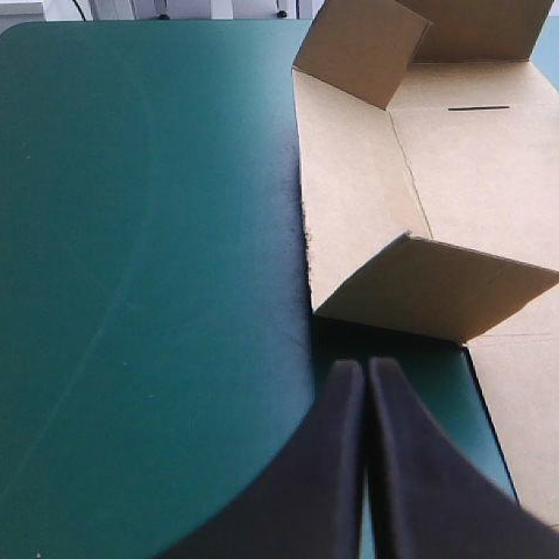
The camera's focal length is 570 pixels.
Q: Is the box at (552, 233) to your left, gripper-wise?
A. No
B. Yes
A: A. No
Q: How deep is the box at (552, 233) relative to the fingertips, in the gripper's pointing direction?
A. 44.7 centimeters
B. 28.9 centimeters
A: B. 28.9 centimeters
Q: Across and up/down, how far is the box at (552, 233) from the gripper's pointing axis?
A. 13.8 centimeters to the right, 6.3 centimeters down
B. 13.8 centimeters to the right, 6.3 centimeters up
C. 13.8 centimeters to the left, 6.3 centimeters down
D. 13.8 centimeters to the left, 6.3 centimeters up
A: A. 13.8 centimeters to the right, 6.3 centimeters down
